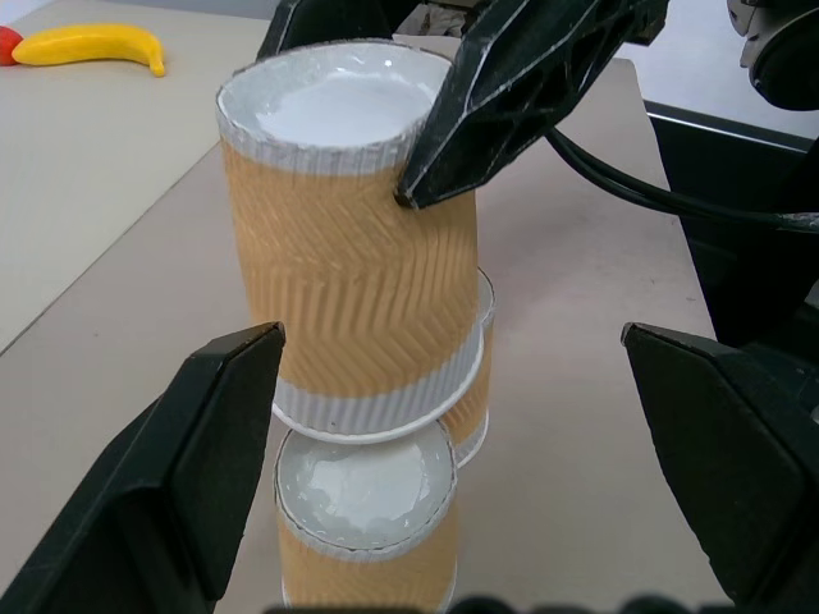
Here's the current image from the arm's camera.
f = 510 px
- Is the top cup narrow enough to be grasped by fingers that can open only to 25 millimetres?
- No
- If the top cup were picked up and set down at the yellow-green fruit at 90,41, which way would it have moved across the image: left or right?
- Left
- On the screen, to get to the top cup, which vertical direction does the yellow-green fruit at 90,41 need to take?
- Down
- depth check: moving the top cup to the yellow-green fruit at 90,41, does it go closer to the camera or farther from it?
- Farther
